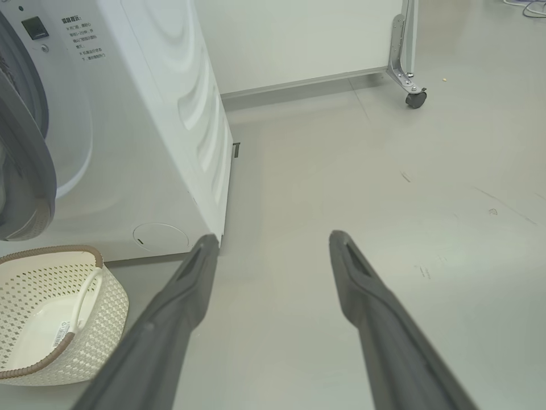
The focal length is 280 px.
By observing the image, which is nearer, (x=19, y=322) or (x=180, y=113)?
(x=180, y=113)

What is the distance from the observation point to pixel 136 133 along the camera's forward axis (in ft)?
1.292

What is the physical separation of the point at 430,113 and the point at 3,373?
111.9cm

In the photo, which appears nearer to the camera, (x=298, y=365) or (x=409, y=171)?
(x=298, y=365)

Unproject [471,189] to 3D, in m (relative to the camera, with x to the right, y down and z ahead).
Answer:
(0.460, -0.035, 0.646)

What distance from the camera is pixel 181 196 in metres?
0.488

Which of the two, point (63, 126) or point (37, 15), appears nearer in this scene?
point (37, 15)

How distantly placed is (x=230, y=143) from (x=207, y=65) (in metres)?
0.221

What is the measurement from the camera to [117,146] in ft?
1.335

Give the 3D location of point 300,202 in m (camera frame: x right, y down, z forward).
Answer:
(0.068, -0.004, 0.701)

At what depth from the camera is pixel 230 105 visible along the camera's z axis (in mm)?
1106

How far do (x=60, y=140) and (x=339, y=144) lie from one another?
2.181ft

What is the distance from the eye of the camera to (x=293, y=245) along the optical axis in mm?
618

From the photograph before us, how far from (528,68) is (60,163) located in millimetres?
1415

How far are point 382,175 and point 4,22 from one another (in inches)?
28.77

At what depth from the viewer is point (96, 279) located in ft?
1.550

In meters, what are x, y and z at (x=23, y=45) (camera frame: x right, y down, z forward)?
(-0.297, -0.190, 0.322)

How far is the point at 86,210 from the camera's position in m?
0.505

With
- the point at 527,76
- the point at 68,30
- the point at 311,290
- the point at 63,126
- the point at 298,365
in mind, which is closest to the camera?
the point at 68,30

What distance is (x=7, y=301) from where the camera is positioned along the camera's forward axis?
1.813 feet

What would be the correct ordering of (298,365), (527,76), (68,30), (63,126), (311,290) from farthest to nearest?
(527,76), (311,290), (298,365), (63,126), (68,30)

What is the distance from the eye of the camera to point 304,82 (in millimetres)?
990

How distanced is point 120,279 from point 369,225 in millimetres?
567
